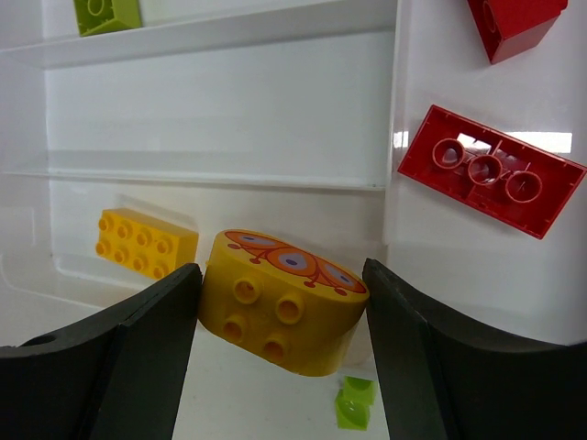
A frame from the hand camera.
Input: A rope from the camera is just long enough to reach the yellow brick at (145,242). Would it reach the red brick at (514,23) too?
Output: yes
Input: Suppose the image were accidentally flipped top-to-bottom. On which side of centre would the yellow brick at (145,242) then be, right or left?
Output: left
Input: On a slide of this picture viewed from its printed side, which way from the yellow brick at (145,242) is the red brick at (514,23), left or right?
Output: right
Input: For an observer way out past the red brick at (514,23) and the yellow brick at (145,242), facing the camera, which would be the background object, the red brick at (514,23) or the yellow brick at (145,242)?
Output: the red brick
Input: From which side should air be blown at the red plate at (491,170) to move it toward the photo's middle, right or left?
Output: right
